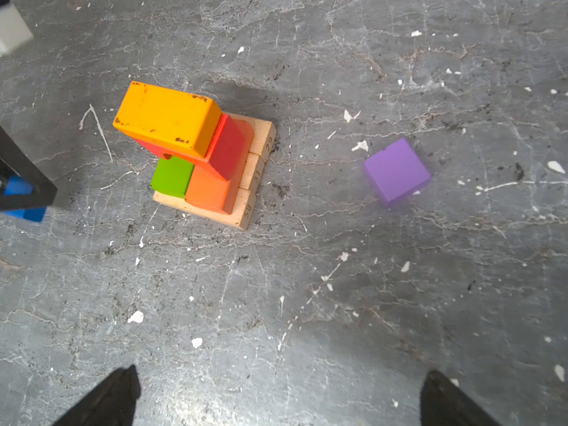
1. How wide is the purple block located at [396, 171] from the gripper's point of view?
3.1 cm
2. Please give distance of the blue block located at [31, 214] from the purple block located at [396, 171].
27.3 cm
3. What is the distance between the camera and the blue block located at [31, 214]?
24.1 cm
